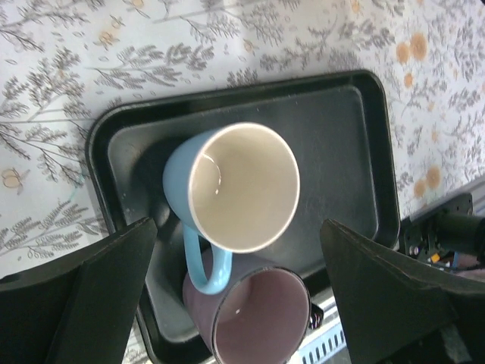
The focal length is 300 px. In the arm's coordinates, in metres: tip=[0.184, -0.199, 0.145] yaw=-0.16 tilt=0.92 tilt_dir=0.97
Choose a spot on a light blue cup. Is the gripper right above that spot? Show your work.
Light blue cup: pixel (231, 178)
Where the gripper would land: (168, 197)
Error right in the image ≈ 0.053 m
Error up in the image ≈ 0.017 m
Image right, in the arm's axes = (cos(yaw), sin(yaw)) = (cos(-0.16), sin(-0.16)) = (0.987, -0.159)
Image up, in the arm's axes = (-sin(yaw), cos(yaw)) = (0.159, 0.987)
Move = error right · image right + error up · image up = 0.053 · (0.987, -0.159) + 0.017 · (0.159, 0.987) = (0.055, 0.008) m
Goal = tip + move = (0.184, -0.199) + (0.055, 0.008) = (0.239, -0.191) m
Length of the move = √(0.055² + 0.008²) = 0.056 m
Lined up (within 0.02 m)? 0.056 ≥ 0.02, so no
